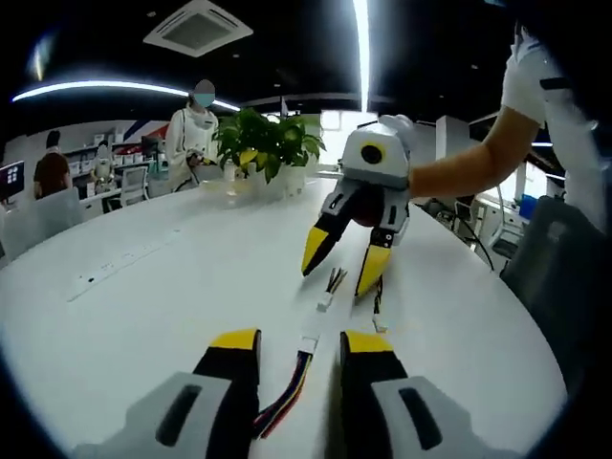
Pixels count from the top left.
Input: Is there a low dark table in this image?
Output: Nope.
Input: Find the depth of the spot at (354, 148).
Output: 19.5 cm.
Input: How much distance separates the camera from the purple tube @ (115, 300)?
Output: Purple tube not found.
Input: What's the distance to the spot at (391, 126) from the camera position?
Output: 19.0 cm.
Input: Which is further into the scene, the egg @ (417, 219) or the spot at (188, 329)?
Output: Not in frame.
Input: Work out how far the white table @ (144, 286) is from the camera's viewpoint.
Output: 17.7 cm.
